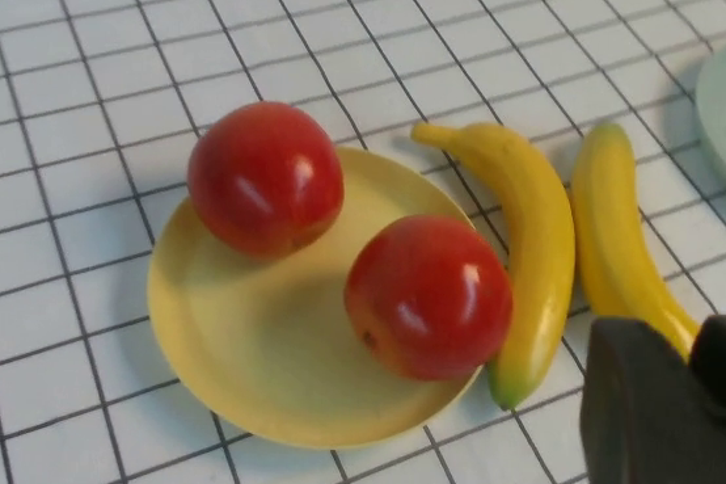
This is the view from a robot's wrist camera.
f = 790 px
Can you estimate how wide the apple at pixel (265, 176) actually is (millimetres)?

About 80 mm.

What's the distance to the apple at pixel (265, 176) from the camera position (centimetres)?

About 39.0 cm.

